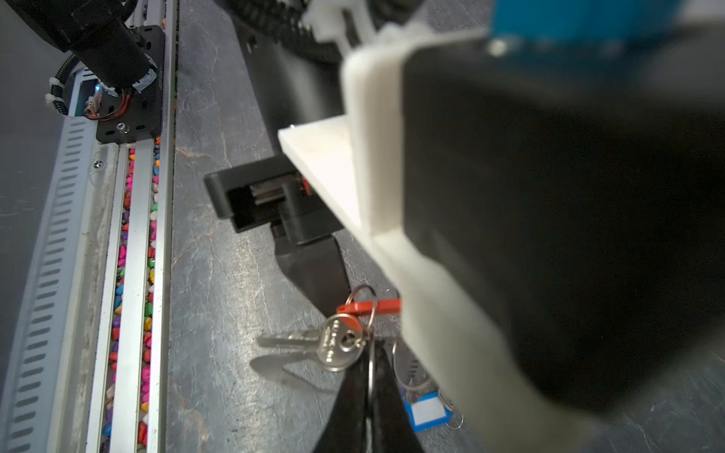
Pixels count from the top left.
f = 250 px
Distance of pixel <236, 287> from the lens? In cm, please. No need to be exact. 26 cm, roughly.
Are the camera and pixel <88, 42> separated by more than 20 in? No
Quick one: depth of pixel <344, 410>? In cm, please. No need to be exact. 7 cm or so.
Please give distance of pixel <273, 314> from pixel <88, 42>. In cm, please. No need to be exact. 34 cm
